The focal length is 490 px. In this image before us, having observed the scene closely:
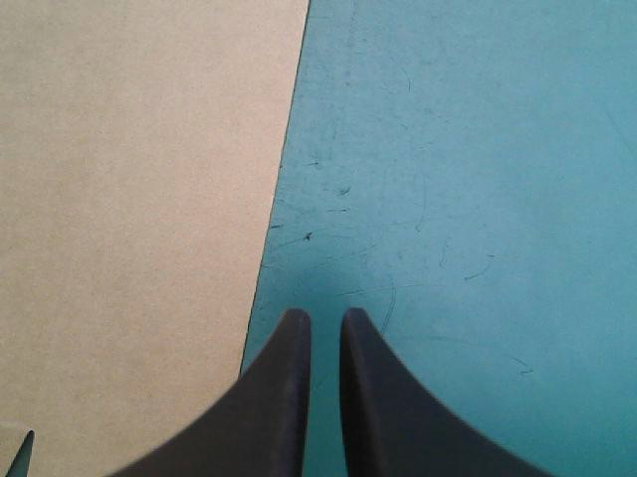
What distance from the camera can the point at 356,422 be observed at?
8.6 centimetres

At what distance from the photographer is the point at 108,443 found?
0.26 metres

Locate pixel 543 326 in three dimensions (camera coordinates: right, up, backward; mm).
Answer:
(123, -60, -269)

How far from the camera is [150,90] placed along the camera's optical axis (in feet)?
0.93

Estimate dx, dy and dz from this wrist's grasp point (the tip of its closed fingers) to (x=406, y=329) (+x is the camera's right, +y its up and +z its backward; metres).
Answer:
(0.047, -0.030, -0.146)

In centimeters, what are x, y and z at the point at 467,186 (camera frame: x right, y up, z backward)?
(8.4, 1.6, -27.7)

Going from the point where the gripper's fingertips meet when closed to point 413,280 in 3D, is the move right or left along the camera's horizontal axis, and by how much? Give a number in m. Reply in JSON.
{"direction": "right", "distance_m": 0.051}

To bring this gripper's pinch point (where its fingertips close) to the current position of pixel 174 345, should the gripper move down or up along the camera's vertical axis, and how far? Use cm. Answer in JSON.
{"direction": "down", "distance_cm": 3.8}

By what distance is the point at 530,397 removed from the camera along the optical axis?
264mm

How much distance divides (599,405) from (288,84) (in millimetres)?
244

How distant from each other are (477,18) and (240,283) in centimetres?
20.5

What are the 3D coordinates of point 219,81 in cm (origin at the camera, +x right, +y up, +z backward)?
(-5.6, 7.7, -28.4)

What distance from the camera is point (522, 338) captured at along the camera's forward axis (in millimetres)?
268

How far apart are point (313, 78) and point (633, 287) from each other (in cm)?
21.2

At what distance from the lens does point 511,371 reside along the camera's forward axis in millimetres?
266

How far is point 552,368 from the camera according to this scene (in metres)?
0.27

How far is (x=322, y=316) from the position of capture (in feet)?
0.88

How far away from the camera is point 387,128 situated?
0.28 meters

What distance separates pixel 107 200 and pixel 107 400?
108 millimetres

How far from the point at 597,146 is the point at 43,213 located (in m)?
0.31

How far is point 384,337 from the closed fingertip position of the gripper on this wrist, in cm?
15.3

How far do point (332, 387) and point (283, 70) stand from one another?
18.0 cm
